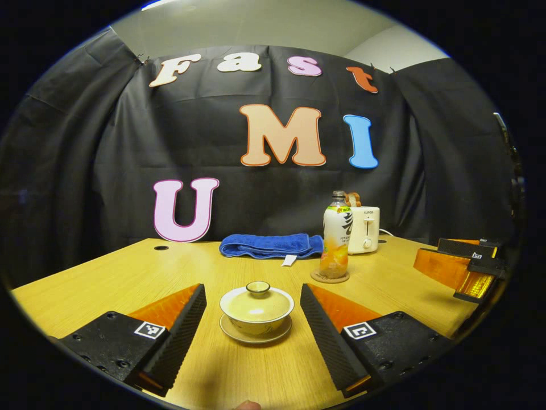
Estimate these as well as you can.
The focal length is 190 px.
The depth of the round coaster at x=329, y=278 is 36.3 centimeters.
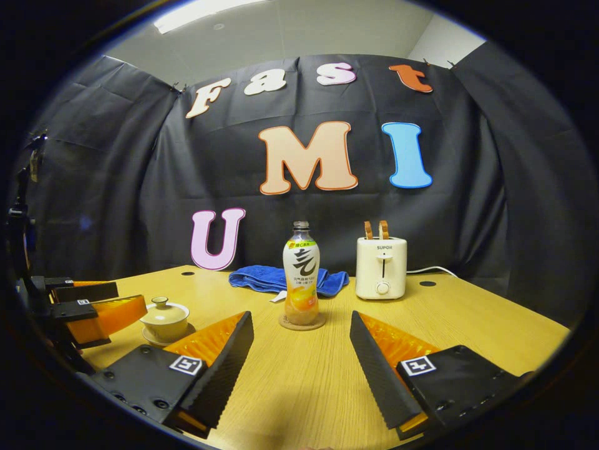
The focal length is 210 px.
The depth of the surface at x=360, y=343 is 11.0 centimeters.
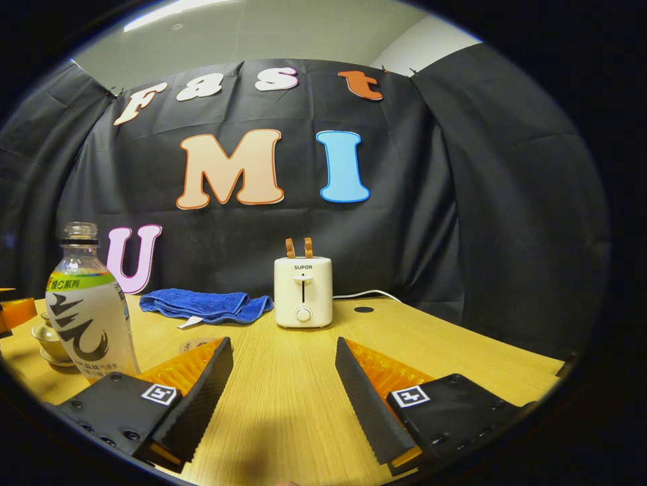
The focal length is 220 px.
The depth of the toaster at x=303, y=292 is 44.0 centimeters.
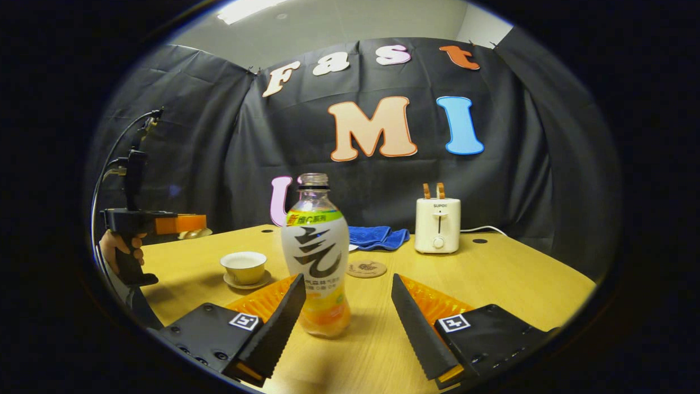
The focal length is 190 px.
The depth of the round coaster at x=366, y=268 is 38.0 centimeters.
